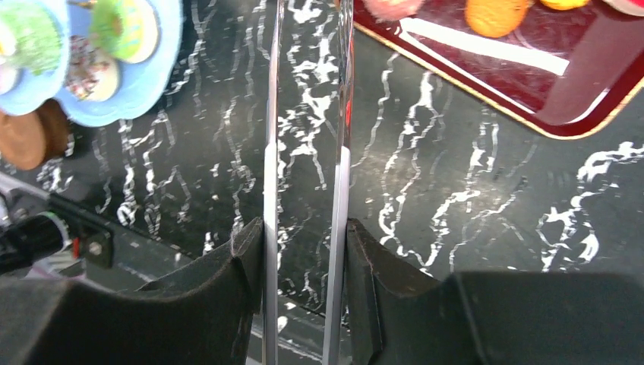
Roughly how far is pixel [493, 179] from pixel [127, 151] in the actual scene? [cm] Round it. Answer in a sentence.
A string stretched from pixel [493, 179] to pixel [127, 151] would measure 43 cm.
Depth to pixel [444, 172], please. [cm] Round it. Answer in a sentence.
By my estimate, pixel [444, 172] is 31 cm from the camera.
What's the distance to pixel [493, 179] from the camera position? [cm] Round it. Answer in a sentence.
The z-distance from the camera to pixel [493, 179] is 30 cm.
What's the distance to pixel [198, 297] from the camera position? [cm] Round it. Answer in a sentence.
In this image, the depth of pixel [198, 297] is roughly 6 cm.
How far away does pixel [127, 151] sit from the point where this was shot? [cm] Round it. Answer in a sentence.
Along the camera's viewing axis, pixel [127, 151] is 42 cm out.
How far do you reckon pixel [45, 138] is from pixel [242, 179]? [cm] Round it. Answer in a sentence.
Measured point to point, pixel [45, 138] and pixel [242, 179] are 27 cm apart.
